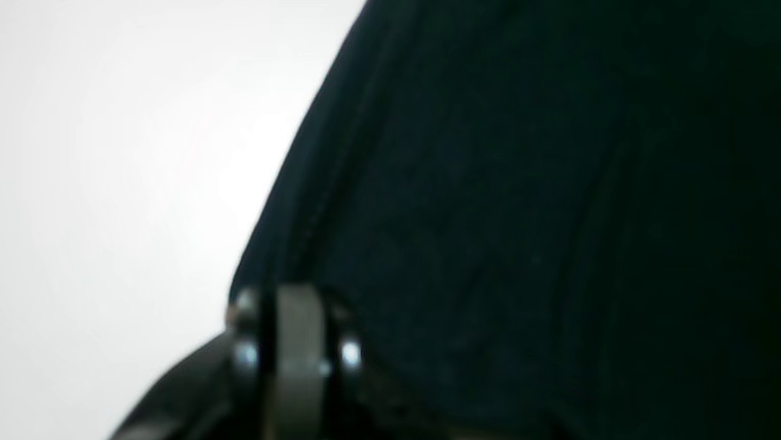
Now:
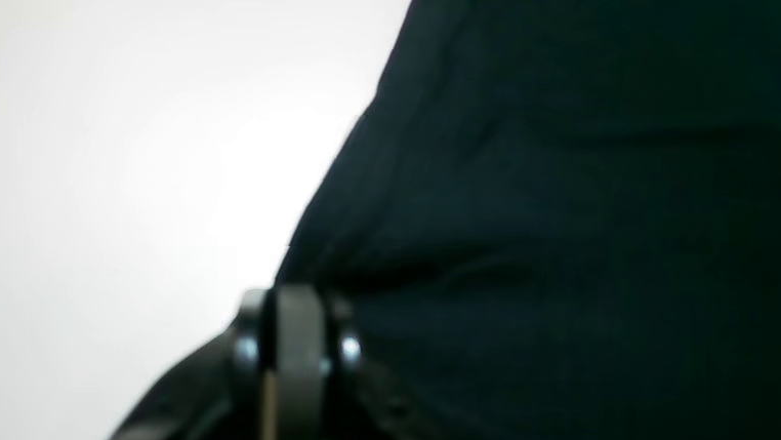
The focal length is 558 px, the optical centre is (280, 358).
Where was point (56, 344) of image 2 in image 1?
out of view
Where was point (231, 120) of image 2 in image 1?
[221, 40]
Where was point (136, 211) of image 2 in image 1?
[87, 170]
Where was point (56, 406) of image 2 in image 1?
out of view
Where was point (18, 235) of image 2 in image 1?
out of view
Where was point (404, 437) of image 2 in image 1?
on the gripper
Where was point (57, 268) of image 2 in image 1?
out of view
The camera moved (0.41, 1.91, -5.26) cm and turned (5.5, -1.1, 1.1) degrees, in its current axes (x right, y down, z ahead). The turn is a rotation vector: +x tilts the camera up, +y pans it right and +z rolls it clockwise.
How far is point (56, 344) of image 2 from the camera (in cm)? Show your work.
Match in image 1: out of view, so can't triangulate
Depth: about 18.8 cm
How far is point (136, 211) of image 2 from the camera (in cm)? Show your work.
Match in image 1: (87, 170)
Lens distortion: small
With the camera's turn undone = (87, 170) rotated by (-5.5, 1.1, -1.1) degrees = (101, 232)
Disparity in x = 101 - 136 = -35 px
Pixels from centre = 101 - 280 = -179 px
Depth = (focal length * move right - pixels from centre * move ahead) / disparity = (558 * 0.41 - (-179) * (-5.26)) / (-35) = (228.78 - 941.54) / (-35) = -712.76 / (-35) = 20.4 cm
